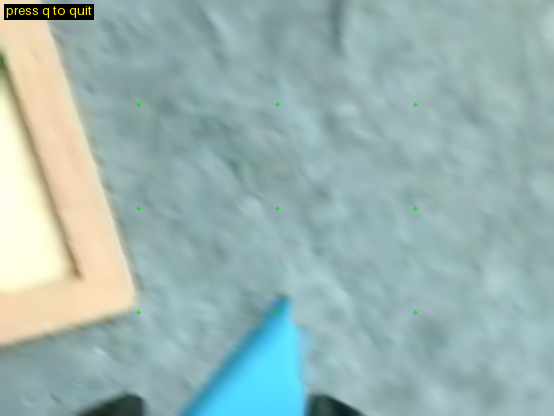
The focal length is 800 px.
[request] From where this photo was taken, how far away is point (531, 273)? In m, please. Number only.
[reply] 0.196
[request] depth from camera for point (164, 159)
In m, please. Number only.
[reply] 0.180
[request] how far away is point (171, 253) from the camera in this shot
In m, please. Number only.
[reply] 0.185
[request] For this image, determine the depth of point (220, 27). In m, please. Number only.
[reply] 0.175
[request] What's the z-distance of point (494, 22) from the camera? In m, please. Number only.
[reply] 0.181
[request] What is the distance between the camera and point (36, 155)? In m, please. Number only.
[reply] 0.174
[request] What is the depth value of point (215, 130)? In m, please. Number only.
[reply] 0.180
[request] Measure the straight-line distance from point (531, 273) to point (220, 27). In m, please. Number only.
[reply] 0.093
